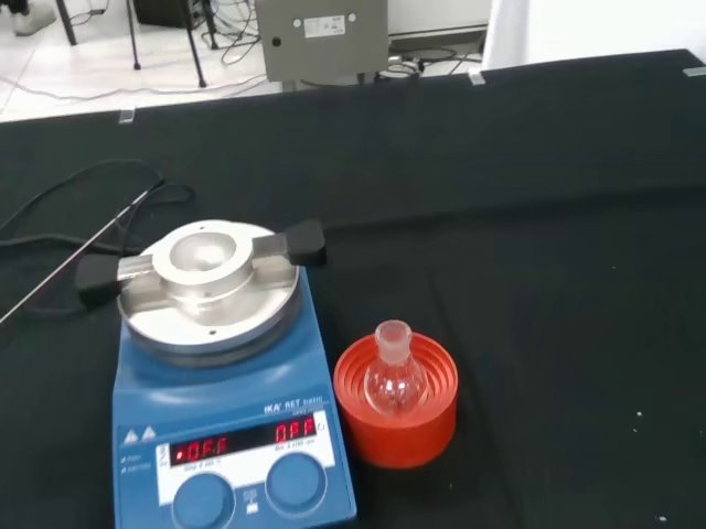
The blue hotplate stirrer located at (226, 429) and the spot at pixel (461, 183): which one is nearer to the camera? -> The blue hotplate stirrer located at (226, 429).
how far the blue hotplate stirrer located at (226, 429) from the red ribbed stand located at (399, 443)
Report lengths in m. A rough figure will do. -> 0.12 metres.
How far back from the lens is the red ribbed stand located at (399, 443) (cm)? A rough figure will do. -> 49 centimetres.
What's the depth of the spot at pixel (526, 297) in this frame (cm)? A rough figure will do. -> 64 centimetres.
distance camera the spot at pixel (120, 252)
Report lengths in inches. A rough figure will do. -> 28 inches.
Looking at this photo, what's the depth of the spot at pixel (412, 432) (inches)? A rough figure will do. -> 19 inches.
